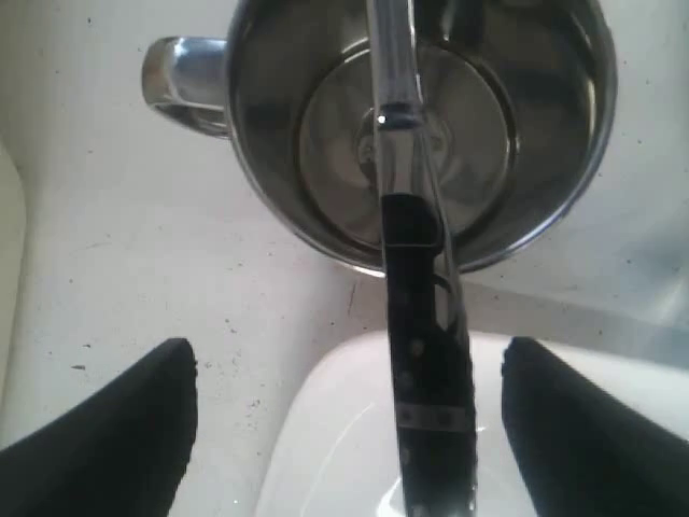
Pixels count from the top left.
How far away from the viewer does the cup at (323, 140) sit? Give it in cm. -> 18.9 cm
